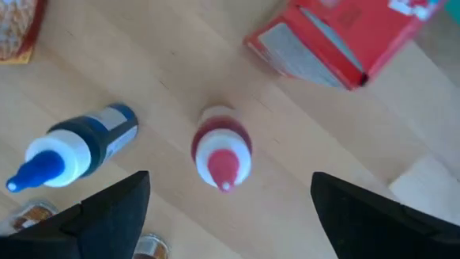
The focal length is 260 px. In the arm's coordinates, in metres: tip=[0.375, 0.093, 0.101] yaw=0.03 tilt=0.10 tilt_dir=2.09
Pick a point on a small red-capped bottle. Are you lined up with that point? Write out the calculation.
Small red-capped bottle: pixel (222, 157)
Going straight down, the gripper lands at: (232, 174)
Error right in the image ~ -0.005 m
Error up in the image ~ 0.007 m
Image right, in the arm's axes = (cos(yaw), sin(yaw)) = (cos(0.03), sin(0.03)) = (1.000, 0.030)
Image up, in the arm's axes = (-sin(yaw), cos(yaw)) = (-0.030, 1.000)
Move = error right * image right + error up * image up = -0.005 * (1.000, 0.030) + 0.007 * (-0.030, 1.000) = (-0.005, 0.007) m
Target = tip + move = (0.375, 0.093) + (-0.005, 0.007) = (0.370, 0.100) m
Distance to move = sqrt((-0.005)**2 + 0.007**2) = 0.009 m
Lined up (within 0.02 m)? 0.009 < 0.02, so yes
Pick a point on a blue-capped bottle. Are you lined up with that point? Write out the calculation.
Blue-capped bottle: pixel (76, 153)
Going straight down, the gripper lands at: (232, 174)
Error right in the image ~ -0.079 m
Error up in the image ~ 0.006 m
Image right, in the arm's axes = (cos(yaw), sin(yaw)) = (cos(0.03), sin(0.03)) = (1.000, 0.030)
Image up, in the arm's axes = (-sin(yaw), cos(yaw)) = (-0.030, 1.000)
Move = error right * image right + error up * image up = -0.079 * (1.000, 0.030) + 0.006 * (-0.030, 1.000) = (-0.079, 0.004) m
Target = tip + move = (0.375, 0.093) + (-0.079, 0.004) = (0.296, 0.097) m
Distance to move = sqrt((-0.079)**2 + 0.004**2) = 0.079 m
Lined up (within 0.02 m)? 0.079 >= 0.02, so no
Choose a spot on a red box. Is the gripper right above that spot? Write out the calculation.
Red box: pixel (345, 38)
Going straight down, the gripper lands at: (232, 174)
Error right in the image ~ 0.035 m
Error up in the image ~ 0.057 m
Image right, in the arm's axes = (cos(yaw), sin(yaw)) = (cos(0.03), sin(0.03)) = (1.000, 0.030)
Image up, in the arm's axes = (-sin(yaw), cos(yaw)) = (-0.030, 1.000)
Move = error right * image right + error up * image up = 0.035 * (1.000, 0.030) + 0.057 * (-0.030, 1.000) = (0.033, 0.058) m
Target = tip + move = (0.375, 0.093) + (0.033, 0.058) = (0.408, 0.151) m
Distance to move = sqrt(0.033**2 + 0.058**2) = 0.067 m
Lined up (within 0.02 m)? 0.067 >= 0.02, so no
